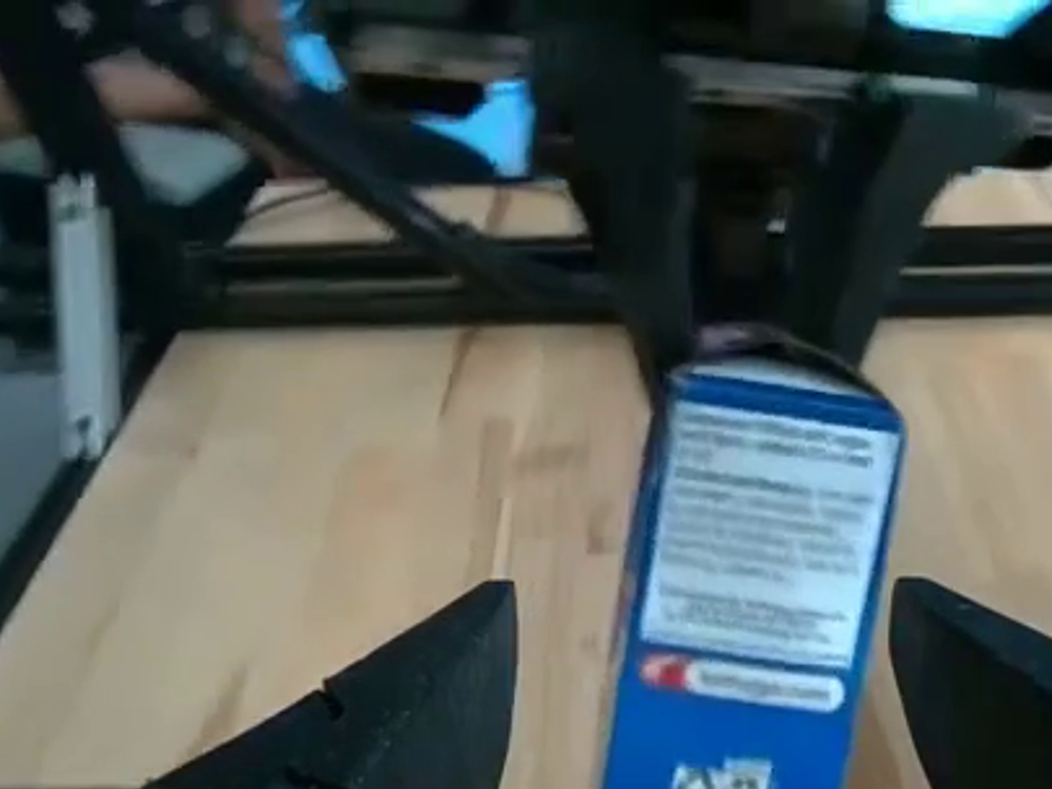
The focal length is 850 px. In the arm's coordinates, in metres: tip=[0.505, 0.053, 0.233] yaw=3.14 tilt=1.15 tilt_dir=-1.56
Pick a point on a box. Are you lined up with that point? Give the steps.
Box: at (746, 598)
Spot straight below the gripper: (704, 773)
Error right in the picture ≈ 0.008 m
Error up in the picture ≈ 0.021 m
Picture right, in the arm's axes = (cos(yaw), sin(yaw)) = (cos(3.14), sin(3.14)) = (-1.000, 0.002)
Picture up, in the arm's axes = (-sin(yaw), cos(yaw)) = (-0.002, -1.000)
Move = error right × picture right + error up × picture up = 0.008 × (-1.000, 0.002) + 0.021 × (-0.002, -1.000) = (-0.008, -0.021) m
Target = tip + move = (0.505, 0.053) + (-0.008, -0.021) = (0.497, 0.032) m
Length of the move = √((-0.008)² + (-0.021)²) = 0.022 m
Lined up (within 0.02 m)? 0.022 ≥ 0.02, so no
